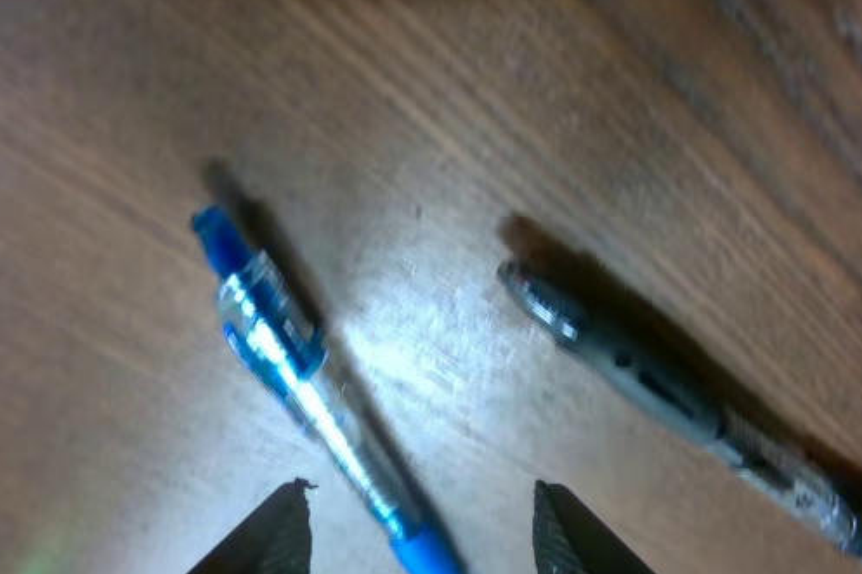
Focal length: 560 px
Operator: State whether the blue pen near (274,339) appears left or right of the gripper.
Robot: left
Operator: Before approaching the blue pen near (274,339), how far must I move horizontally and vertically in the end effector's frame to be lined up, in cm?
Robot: left: 2.6 centimeters; up: 2.5 centimeters
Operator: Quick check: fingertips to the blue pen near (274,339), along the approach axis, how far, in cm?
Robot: around 1.5 centimeters
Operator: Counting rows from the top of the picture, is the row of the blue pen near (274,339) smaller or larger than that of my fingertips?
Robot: smaller
